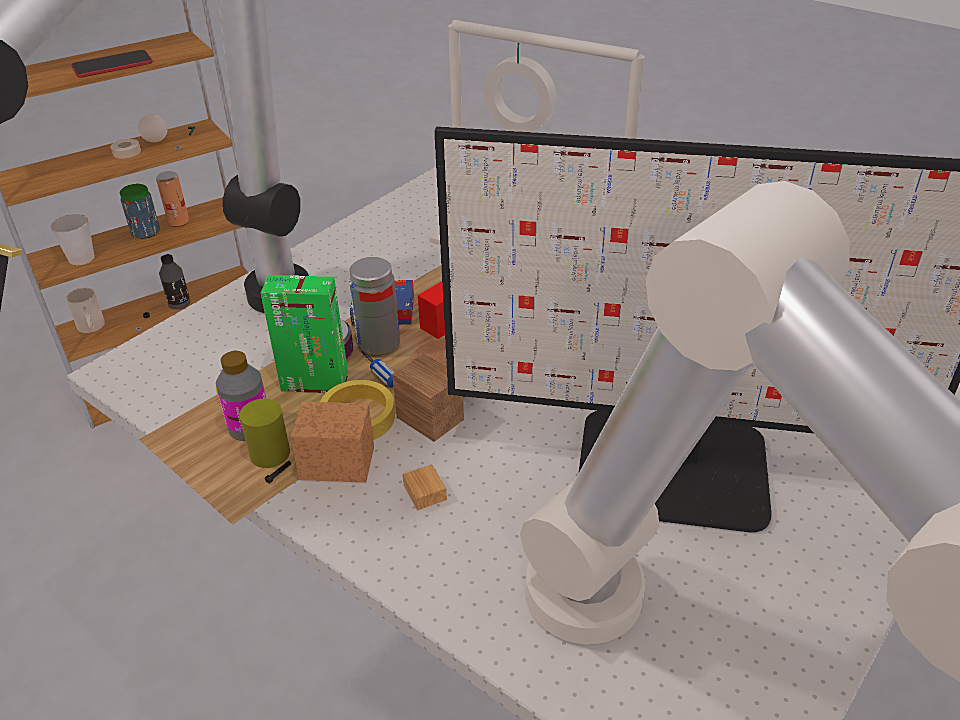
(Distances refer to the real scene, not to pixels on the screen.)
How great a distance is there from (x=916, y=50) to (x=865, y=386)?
14.871 ft

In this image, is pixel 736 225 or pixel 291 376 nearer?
pixel 736 225

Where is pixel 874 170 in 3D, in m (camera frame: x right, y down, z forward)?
(0.350, -0.168, 0.797)

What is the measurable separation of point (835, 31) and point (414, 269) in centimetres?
395.8

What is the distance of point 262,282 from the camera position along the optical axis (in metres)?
1.324

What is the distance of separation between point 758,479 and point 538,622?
1.069 feet

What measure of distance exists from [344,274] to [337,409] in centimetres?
40.5

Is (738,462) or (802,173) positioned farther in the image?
(738,462)

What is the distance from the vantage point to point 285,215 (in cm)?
125.8

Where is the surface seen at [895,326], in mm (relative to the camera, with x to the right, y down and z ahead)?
(413, -33, 893)

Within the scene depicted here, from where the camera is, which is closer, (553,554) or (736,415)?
(553,554)

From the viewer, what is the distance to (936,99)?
388.6 centimetres

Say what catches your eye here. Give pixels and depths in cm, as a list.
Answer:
- bottle (237, 389): 107.7 cm
- box (333, 441): 102.7 cm

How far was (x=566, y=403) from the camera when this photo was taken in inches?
40.74

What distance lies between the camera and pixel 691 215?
2.808 feet

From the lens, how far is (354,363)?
124.2 centimetres

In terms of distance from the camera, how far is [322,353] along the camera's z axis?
115.1 centimetres

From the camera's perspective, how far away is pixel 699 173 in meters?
0.828
